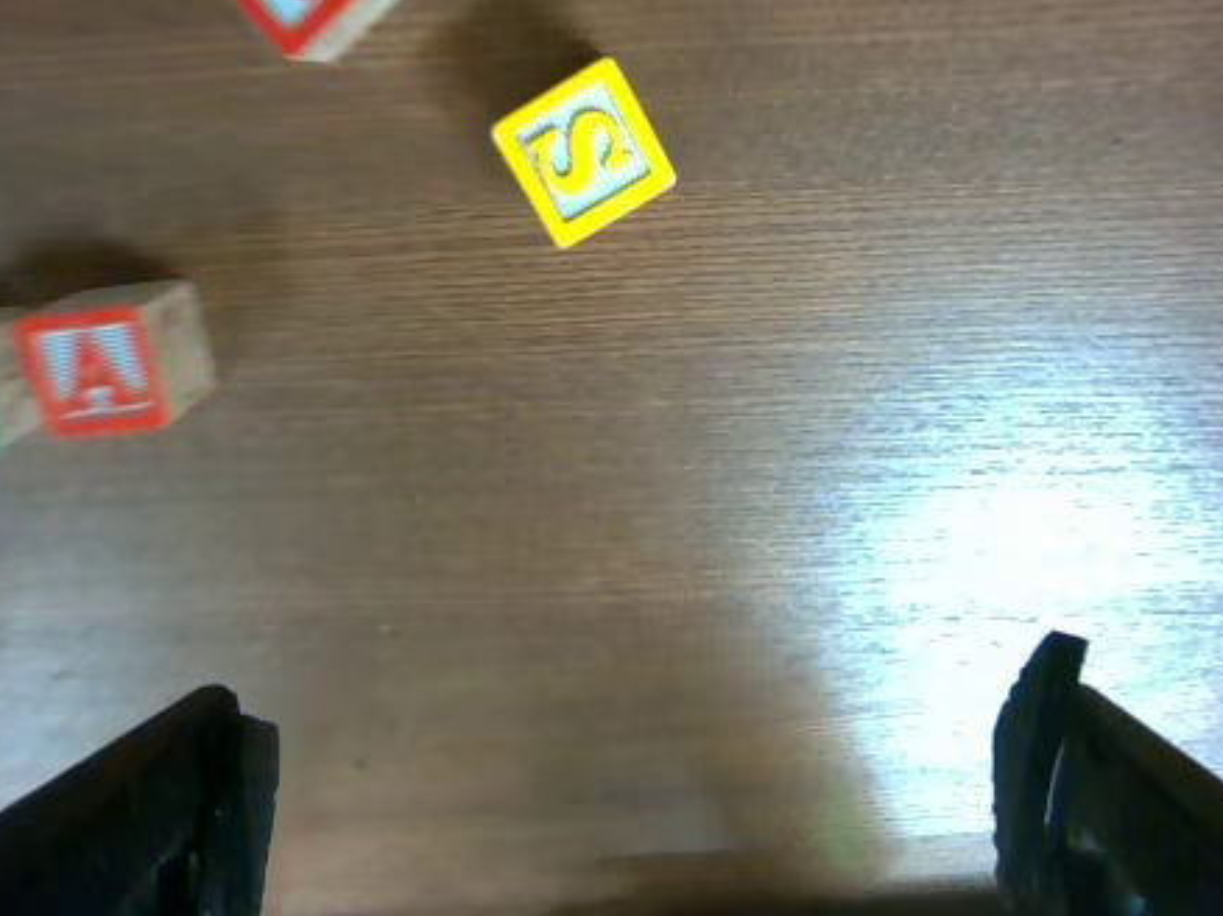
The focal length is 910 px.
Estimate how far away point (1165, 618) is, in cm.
27.5
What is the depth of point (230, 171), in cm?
22.6
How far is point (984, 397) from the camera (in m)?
0.249
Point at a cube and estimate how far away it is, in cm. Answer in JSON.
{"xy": [579, 146], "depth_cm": 19.5}
